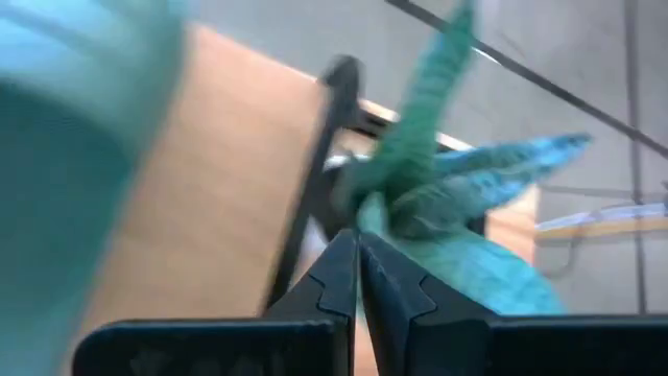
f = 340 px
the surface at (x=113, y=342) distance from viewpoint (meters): 0.03
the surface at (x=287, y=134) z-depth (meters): 0.20
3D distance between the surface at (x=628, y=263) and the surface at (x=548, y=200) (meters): 0.64
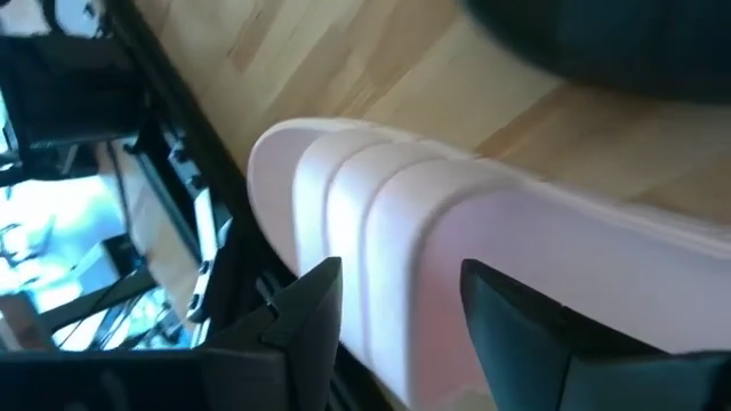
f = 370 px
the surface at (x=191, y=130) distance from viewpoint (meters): 0.23
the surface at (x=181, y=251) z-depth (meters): 0.32
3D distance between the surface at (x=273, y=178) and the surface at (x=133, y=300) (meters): 1.18
